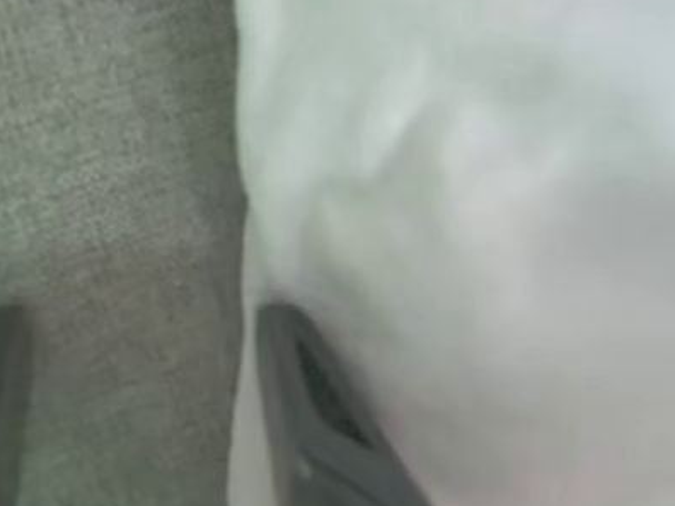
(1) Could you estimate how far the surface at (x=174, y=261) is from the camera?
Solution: 4.2 inches
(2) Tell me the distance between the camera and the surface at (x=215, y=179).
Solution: 4.3 inches
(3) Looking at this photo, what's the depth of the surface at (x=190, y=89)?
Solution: 4.1 inches
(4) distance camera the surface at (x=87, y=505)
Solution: 4.1 inches
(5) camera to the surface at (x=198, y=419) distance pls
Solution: 4.4 inches
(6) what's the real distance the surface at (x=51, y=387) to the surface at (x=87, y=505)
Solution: 0.7 inches
